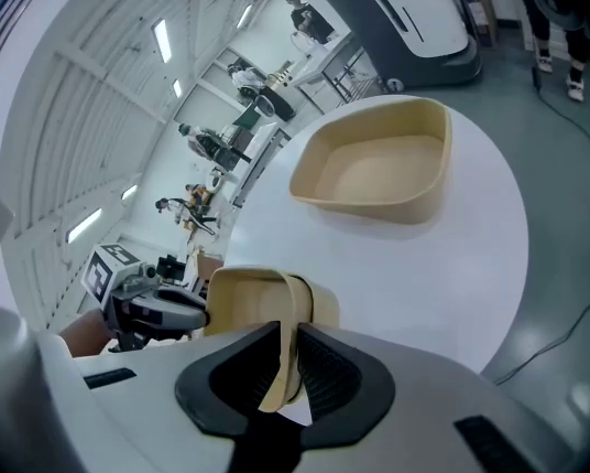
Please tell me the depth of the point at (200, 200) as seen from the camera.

The point at (200, 200) lies at roughly 5156 millimetres from the camera.

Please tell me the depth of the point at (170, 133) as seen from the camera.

The point at (170, 133) lies at roughly 3919 millimetres from the camera.

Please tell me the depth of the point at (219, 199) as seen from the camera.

The point at (219, 199) lies at roughly 4547 millimetres from the camera.

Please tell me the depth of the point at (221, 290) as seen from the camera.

The point at (221, 290) lies at roughly 209 millimetres from the camera.

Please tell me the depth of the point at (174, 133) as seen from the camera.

The point at (174, 133) lies at roughly 3981 millimetres from the camera.

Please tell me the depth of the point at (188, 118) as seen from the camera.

The point at (188, 118) lies at roughly 4015 millimetres from the camera.

